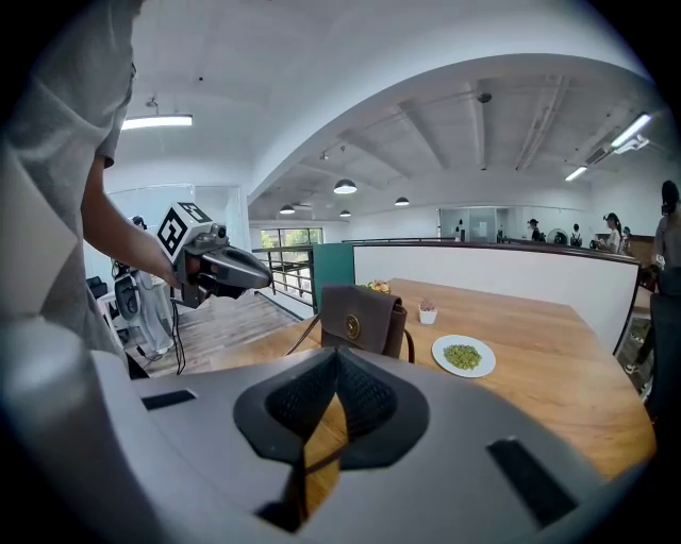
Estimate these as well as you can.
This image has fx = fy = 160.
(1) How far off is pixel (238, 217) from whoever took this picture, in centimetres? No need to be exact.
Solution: 300 cm
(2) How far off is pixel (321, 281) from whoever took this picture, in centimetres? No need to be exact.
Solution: 157 cm
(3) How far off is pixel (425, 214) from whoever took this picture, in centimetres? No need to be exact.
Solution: 563 cm
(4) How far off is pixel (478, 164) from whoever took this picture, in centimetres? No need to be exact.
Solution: 386 cm
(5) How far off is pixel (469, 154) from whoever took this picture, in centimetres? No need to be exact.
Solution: 349 cm
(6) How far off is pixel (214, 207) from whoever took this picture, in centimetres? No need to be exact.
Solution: 294 cm
